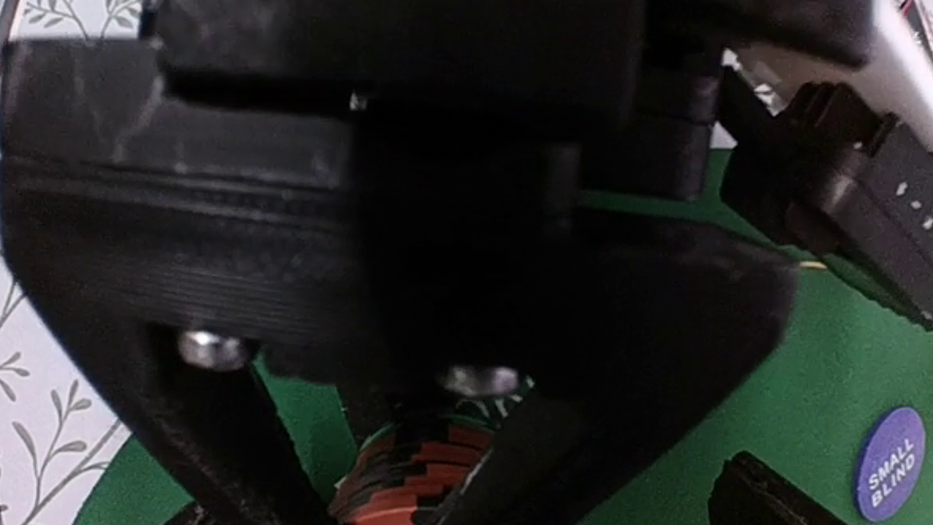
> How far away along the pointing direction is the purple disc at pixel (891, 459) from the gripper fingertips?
Around 37 millimetres
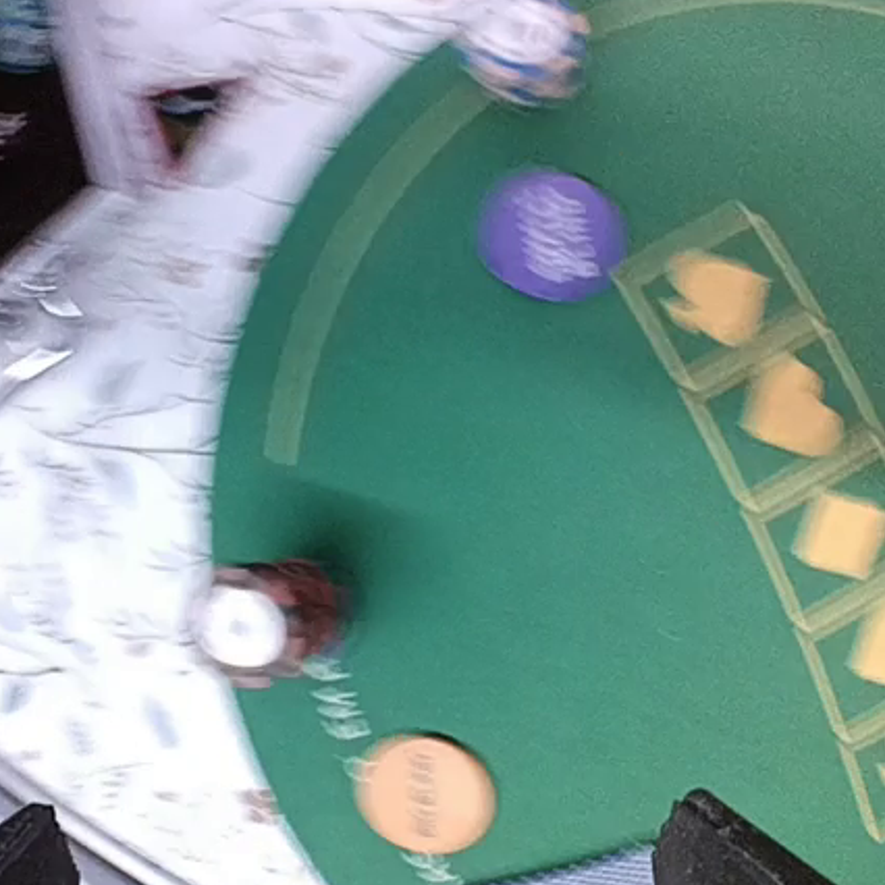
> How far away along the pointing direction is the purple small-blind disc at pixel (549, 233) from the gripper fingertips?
Around 176 millimetres
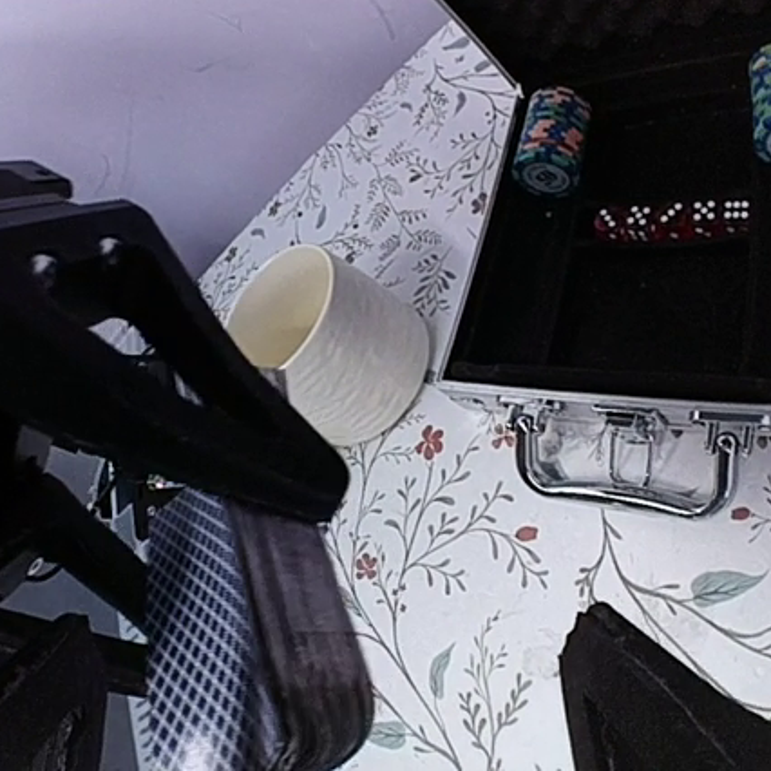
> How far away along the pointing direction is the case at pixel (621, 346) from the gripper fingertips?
Around 173 millimetres
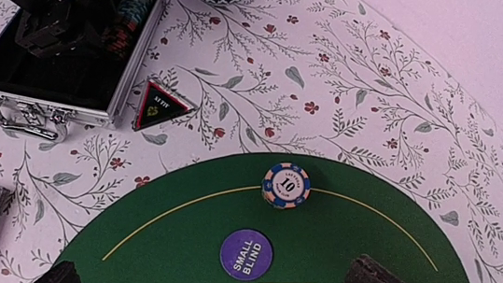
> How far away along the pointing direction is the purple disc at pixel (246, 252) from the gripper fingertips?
Around 126 millimetres
